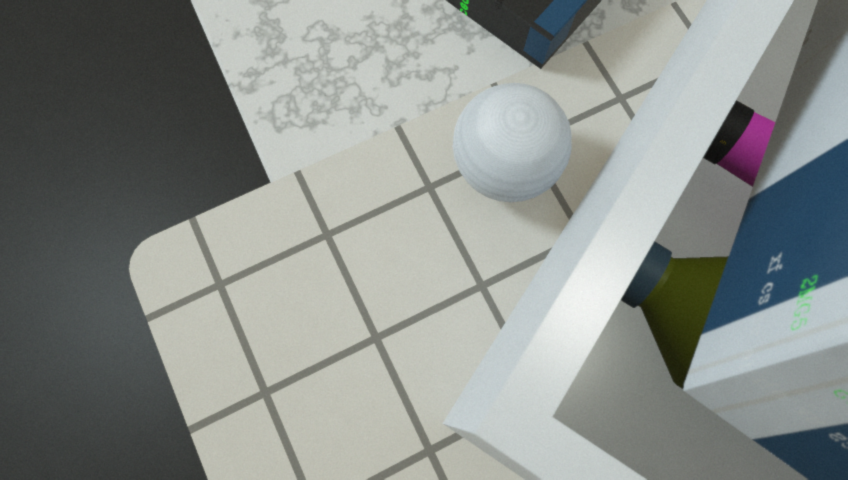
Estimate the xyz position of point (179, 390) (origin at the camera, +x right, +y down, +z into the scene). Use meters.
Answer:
(-0.116, 0.071, 0.300)

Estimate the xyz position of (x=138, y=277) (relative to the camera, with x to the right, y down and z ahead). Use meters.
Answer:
(-0.142, 0.019, 0.314)

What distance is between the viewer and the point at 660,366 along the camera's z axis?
0.303 metres

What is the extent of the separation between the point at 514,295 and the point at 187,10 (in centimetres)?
127.9

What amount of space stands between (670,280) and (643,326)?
1.94 inches

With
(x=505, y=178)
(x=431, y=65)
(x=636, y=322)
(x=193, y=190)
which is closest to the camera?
(x=505, y=178)

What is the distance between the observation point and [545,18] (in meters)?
0.324

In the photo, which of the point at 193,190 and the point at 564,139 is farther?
the point at 193,190

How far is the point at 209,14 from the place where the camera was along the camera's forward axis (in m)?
0.356

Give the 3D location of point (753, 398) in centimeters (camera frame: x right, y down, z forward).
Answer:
(6.5, 3.2, 12.6)

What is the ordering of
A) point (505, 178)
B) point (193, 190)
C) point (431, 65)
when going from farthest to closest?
point (193, 190), point (431, 65), point (505, 178)

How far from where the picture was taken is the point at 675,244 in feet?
1.047

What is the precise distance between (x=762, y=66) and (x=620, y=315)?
164 mm

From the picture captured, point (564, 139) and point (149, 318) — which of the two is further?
point (149, 318)

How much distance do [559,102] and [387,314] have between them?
147 millimetres

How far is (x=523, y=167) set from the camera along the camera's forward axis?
0.281 meters

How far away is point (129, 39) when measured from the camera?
1.327 m

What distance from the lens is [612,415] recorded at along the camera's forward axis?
0.972 ft

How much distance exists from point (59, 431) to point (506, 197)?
1.125 meters

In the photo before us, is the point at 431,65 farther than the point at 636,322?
Yes

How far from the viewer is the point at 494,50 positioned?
1.156 feet

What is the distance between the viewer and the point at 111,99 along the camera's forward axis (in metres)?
1.290
